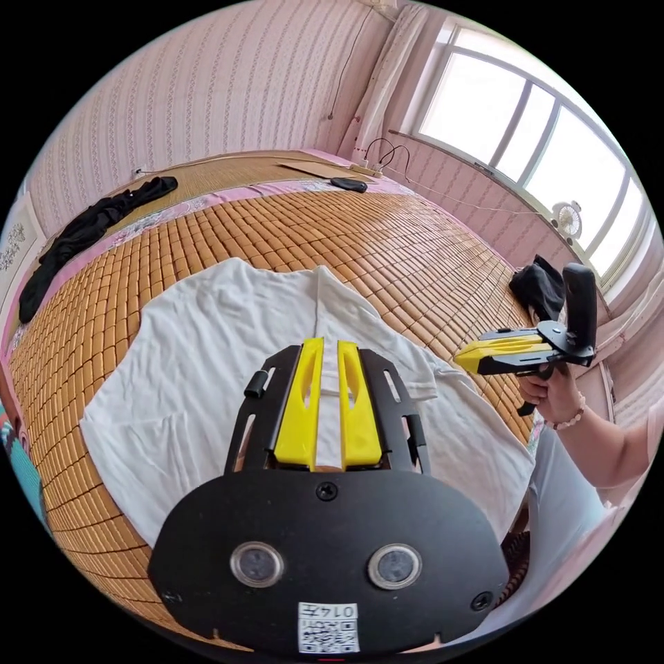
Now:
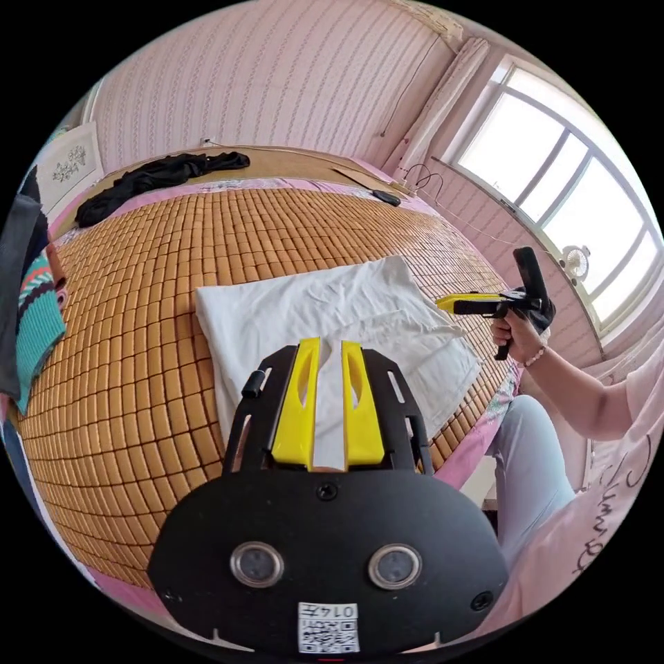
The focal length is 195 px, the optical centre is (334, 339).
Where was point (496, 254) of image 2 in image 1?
[481, 223]
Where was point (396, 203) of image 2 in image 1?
[362, 189]
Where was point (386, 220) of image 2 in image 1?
[355, 214]
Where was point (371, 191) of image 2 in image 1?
[329, 180]
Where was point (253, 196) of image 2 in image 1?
[170, 232]
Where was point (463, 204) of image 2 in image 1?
[434, 174]
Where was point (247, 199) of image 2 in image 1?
[163, 239]
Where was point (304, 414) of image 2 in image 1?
moved
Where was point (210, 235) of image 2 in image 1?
[112, 323]
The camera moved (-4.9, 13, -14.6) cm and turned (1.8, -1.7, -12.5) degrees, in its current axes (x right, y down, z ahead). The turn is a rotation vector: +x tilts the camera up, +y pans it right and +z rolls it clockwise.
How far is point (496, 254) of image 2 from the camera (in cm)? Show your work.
Same point in image 1: (481, 223)
Lens distortion: too large to triangulate
Depth by eye ≈ 118.3 cm
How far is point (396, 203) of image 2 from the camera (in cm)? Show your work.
Same point in image 1: (362, 189)
Lens distortion: too large to triangulate
Depth by eye ≈ 76.7 cm
